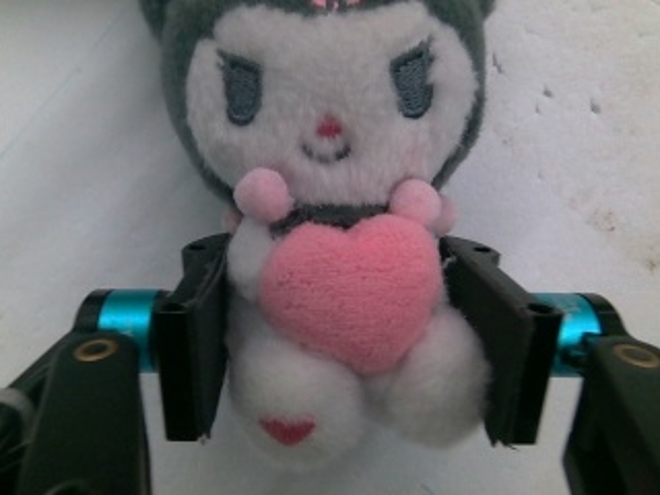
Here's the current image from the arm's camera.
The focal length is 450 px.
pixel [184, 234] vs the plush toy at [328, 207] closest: plush toy at [328, 207]
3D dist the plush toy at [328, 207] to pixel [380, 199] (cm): 0.8
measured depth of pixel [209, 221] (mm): 118
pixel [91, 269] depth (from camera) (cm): 11.3
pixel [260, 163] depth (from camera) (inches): 2.7
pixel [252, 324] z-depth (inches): 3.0
